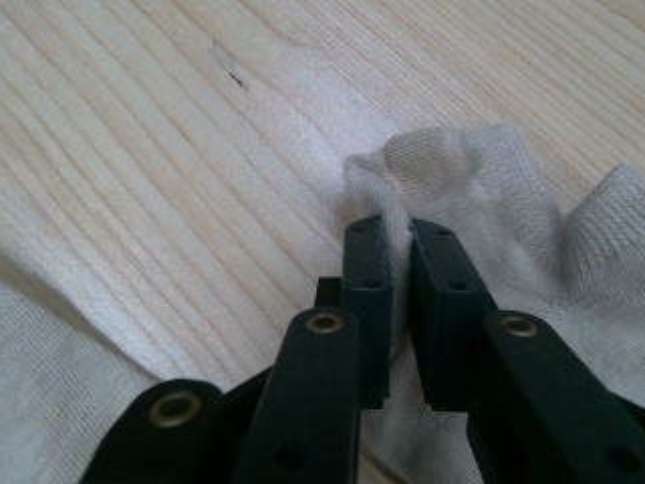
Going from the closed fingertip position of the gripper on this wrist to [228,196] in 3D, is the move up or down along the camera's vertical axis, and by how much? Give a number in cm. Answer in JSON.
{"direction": "up", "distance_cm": 1.8}

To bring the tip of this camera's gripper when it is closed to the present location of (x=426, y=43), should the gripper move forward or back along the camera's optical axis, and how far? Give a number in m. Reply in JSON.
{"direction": "forward", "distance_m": 0.019}

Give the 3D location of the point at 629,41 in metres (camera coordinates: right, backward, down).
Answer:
(0.099, -0.132, -0.065)

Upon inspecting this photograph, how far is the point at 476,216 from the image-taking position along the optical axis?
0.327 ft

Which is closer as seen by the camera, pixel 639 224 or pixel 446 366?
pixel 446 366

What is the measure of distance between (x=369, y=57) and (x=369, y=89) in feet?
0.036

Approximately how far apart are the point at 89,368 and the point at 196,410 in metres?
0.052

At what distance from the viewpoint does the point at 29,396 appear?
0.087 m

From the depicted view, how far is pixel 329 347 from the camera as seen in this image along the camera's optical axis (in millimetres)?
63

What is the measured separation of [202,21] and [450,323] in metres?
0.113

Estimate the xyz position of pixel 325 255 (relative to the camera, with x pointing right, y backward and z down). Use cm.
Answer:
(0.1, -11.3, 0.3)

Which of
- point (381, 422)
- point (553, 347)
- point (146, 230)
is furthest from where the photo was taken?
point (146, 230)

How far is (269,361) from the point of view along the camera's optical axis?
10.6 cm

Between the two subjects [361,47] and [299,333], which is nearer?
[299,333]

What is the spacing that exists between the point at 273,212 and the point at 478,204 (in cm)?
5.2

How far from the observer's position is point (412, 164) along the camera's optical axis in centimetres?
10.0

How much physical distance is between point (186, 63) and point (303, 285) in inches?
2.84

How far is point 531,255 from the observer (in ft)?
0.324

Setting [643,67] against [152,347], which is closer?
[152,347]

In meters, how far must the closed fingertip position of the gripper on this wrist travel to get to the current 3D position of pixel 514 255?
0.029

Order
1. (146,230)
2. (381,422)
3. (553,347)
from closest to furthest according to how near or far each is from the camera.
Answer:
(553,347)
(381,422)
(146,230)

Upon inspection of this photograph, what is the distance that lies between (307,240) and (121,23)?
8.4cm

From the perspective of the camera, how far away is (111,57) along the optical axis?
0.128 metres

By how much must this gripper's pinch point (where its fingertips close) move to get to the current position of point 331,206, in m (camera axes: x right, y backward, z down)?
(-0.016, -0.005, -0.016)

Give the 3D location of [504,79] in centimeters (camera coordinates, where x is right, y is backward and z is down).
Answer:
(5.5, -12.7, -4.9)

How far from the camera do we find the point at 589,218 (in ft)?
0.330

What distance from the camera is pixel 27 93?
0.408 ft
